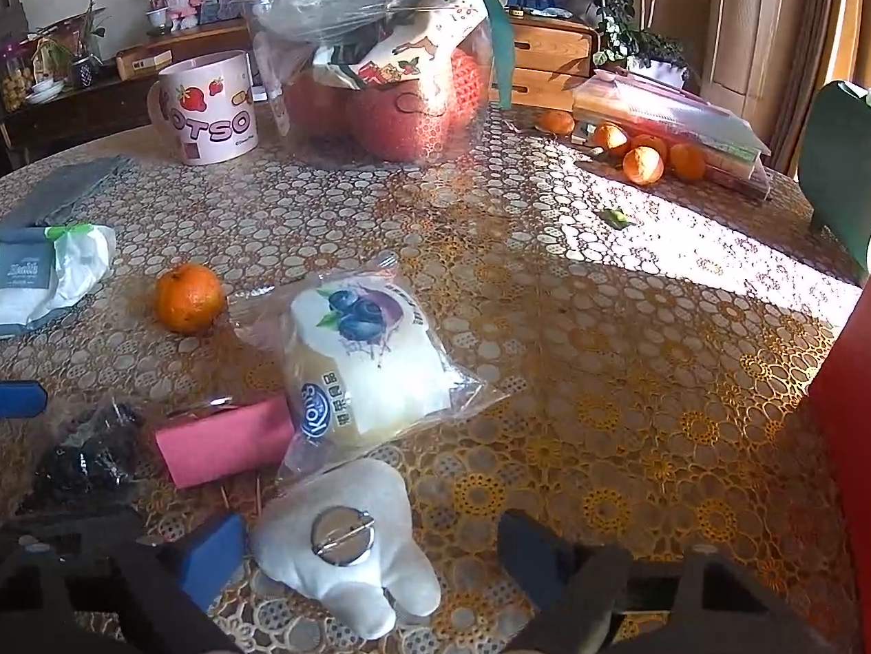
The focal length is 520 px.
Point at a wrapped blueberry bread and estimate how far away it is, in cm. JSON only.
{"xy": [369, 369], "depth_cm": 16.9}
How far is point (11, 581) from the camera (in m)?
0.065
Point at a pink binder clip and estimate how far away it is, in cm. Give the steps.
Location: (222, 442)
Edge pixels: (214, 400), (235, 474)
Size in pixels = sqrt((235 - 214)^2 + (474 - 400)^2) = 77 px
Actual size: about 2.9 cm
Distance = focal length * actual size / size in pixels = 520 * 2.9 / 77 = 19.6 cm
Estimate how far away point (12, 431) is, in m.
0.214
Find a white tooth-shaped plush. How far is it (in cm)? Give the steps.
Location: (350, 540)
Edge pixels: (284, 583), (411, 530)
Size in pixels = sqrt((411 - 284)^2 + (583 - 530)^2) = 138 px
Actual size: about 4.2 cm
Distance = focal length * actual size / size in pixels = 520 * 4.2 / 138 = 15.8 cm
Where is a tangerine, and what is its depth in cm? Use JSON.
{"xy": [191, 298], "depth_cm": 23.4}
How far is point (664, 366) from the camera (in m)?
0.217
